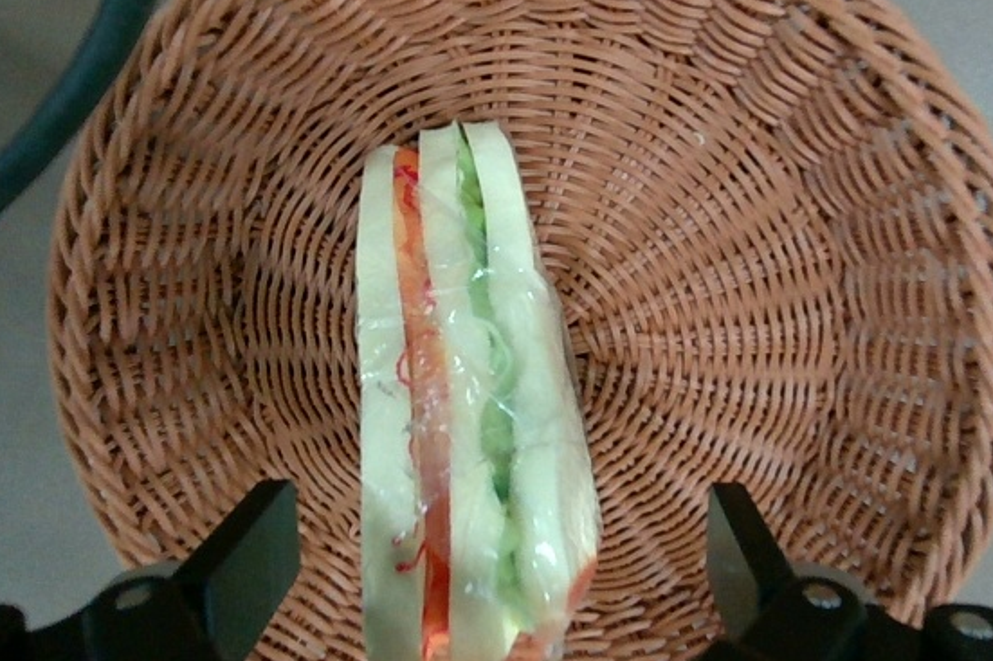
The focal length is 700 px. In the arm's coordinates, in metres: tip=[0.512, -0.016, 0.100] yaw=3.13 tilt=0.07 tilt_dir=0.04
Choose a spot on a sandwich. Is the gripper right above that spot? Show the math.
Sandwich: at (467, 422)
Where the gripper would land: (508, 492)
Offset right in the image ≈ -0.009 m
Offset up in the image ≈ 0.017 m
Image right, in the arm's axes = (cos(yaw), sin(yaw)) = (cos(3.13), sin(3.13)) = (-1.000, 0.012)
Image up, in the arm's axes = (-sin(yaw), cos(yaw)) = (-0.012, -1.000)
Move = offset right * image right + offset up * image up = -0.009 * (-1.000, 0.012) + 0.017 * (-0.012, -1.000) = (0.009, -0.017) m
Target = tip + move = (0.512, -0.016) + (0.009, -0.017) = (0.521, -0.033) m
Distance to move = sqrt(0.009^2 + (-0.017)^2) = 0.019 m
Lined up (within 0.02 m)? 0.019 < 0.02, so yes
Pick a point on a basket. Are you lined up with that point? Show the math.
Basket: at (790, 188)
Where the gripper would land: (508, 492)
Offset right in the image ≈ 0.083 m
Offset up in the image ≈ 0.066 m
Image right, in the arm's axes = (cos(yaw), sin(yaw)) = (cos(3.13), sin(3.13)) = (-1.000, 0.012)
Image up, in the arm's axes = (-sin(yaw), cos(yaw)) = (-0.012, -1.000)
Move = offset right * image right + offset up * image up = 0.083 * (-1.000, 0.012) + 0.066 * (-0.012, -1.000) = (-0.084, -0.065) m
Target = tip + move = (0.512, -0.016) + (-0.084, -0.065) = (0.428, -0.081) m
Distance to move = sqrt((-0.084)^2 + (-0.065)^2) = 0.106 m
Lined up (within 0.02 m)? 0.106 >= 0.02, so no
